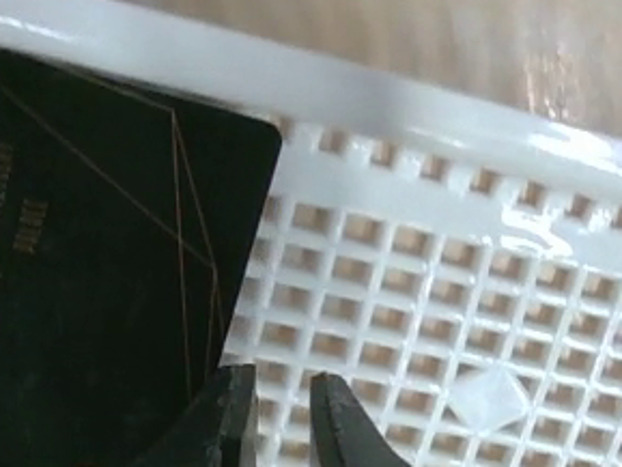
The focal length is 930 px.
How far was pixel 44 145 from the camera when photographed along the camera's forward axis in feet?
0.433

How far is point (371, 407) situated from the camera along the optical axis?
0.580 ft

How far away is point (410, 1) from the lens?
0.538 ft

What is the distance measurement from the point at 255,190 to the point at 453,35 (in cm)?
5.1

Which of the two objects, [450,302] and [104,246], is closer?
[104,246]

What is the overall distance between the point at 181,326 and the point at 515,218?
0.067m

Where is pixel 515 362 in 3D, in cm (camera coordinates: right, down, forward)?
(3.9, 2.5, 17.9)

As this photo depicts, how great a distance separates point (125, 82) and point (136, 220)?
0.020 metres

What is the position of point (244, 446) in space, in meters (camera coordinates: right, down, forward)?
(-0.008, 0.027, 0.115)

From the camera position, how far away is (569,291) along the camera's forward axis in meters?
0.178

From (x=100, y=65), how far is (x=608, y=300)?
108mm

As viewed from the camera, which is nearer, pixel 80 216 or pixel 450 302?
pixel 80 216

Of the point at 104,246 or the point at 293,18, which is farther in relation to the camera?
the point at 293,18

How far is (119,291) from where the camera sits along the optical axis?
139 mm

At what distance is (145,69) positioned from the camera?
0.122 meters

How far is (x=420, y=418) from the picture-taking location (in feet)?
0.585

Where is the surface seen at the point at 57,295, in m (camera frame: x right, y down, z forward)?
(-0.038, 0.009, 0.138)

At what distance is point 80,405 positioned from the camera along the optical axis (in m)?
0.142

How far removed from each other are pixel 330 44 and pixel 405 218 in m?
0.034

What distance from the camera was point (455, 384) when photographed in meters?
0.178
